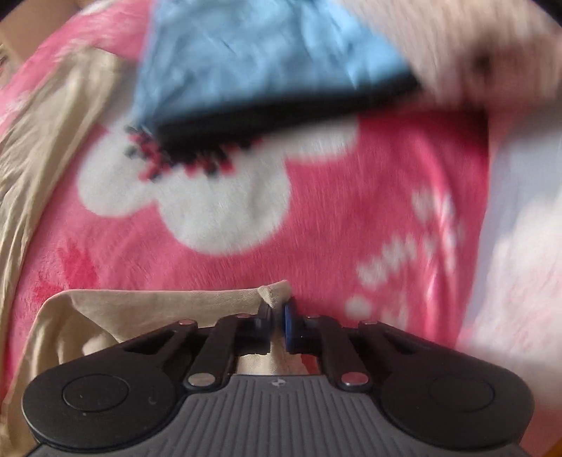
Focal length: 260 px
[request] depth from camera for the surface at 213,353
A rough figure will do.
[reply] about 7 cm
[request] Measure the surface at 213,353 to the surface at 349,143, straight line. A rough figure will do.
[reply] about 19 cm
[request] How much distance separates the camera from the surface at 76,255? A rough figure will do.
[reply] about 18 cm
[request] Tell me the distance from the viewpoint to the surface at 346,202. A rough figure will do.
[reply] about 19 cm
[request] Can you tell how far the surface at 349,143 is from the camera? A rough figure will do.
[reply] about 20 cm
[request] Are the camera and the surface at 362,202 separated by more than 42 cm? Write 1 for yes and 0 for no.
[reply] 0
